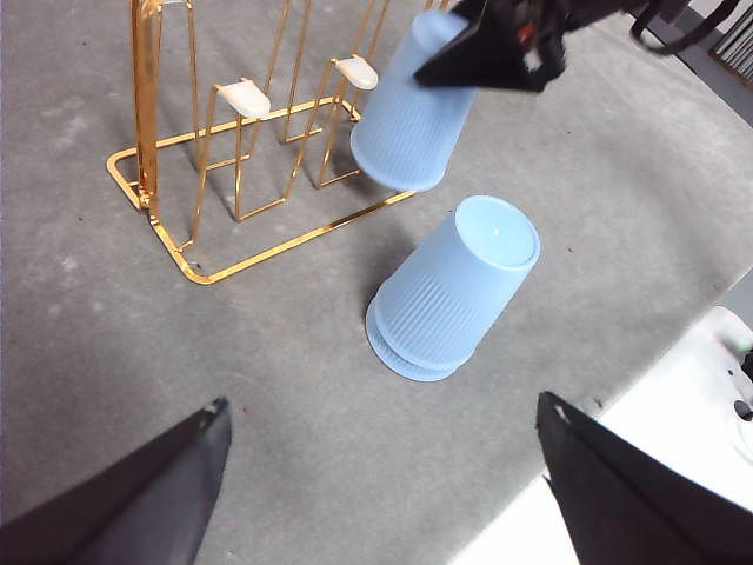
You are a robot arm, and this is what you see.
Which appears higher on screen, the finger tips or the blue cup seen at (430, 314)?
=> In the picture, the blue cup seen at (430, 314) appears higher than the finger tips.
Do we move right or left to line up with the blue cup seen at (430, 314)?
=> Right, that's it.
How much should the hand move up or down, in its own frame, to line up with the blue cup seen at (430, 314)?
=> It's 6.7 centimetres down.
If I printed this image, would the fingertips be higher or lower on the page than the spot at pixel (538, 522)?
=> In the image, the fingertips appear higher than the spot at pixel (538, 522).
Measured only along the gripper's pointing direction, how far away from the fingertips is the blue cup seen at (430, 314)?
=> 20.7 centimetres forward.
